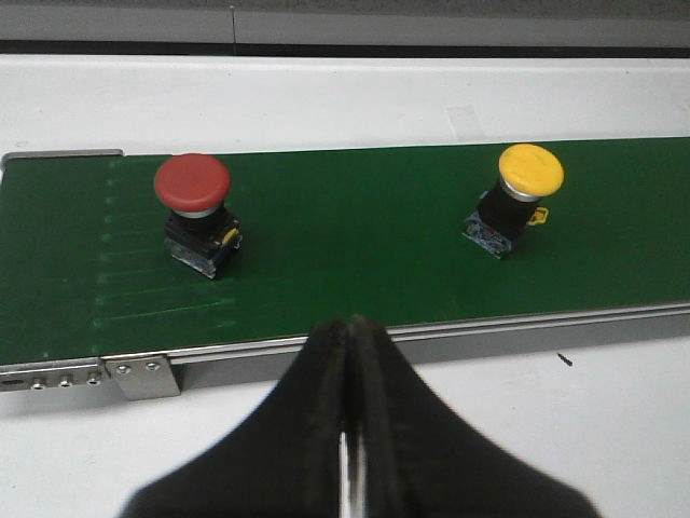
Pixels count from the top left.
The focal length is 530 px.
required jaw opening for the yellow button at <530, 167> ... 3.8 cm.
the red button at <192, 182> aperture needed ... 3.9 cm.
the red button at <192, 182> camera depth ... 28.5 cm.
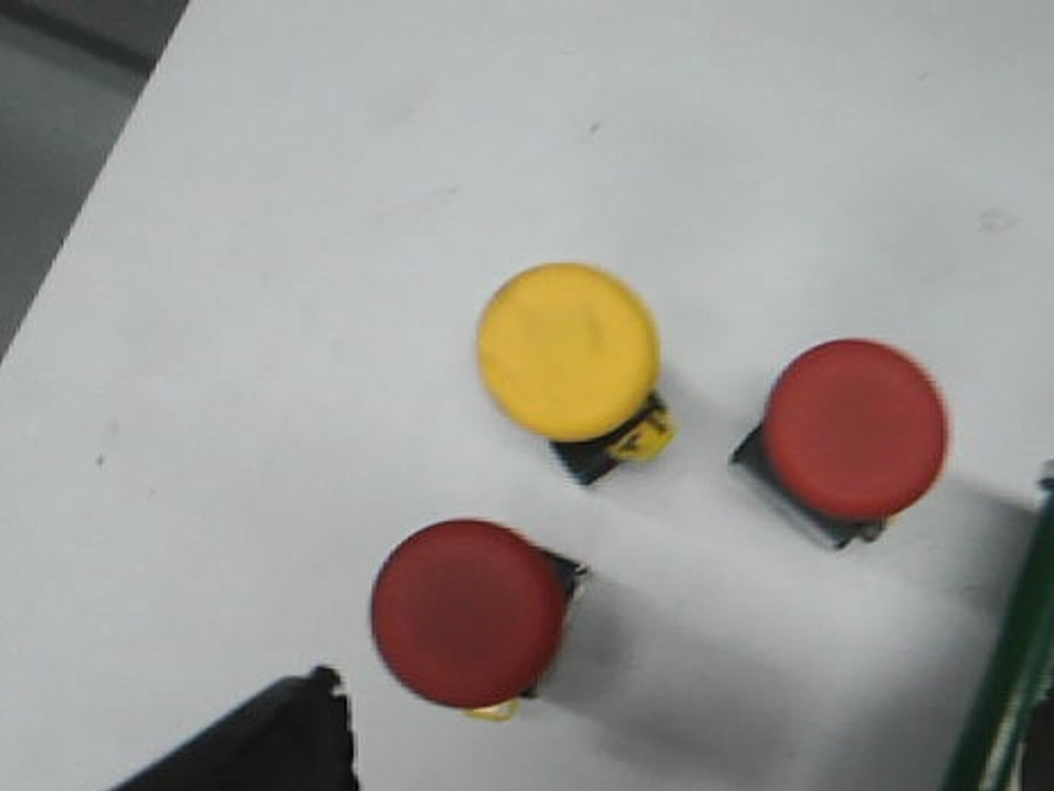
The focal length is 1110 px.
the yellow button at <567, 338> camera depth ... 23.1 cm.
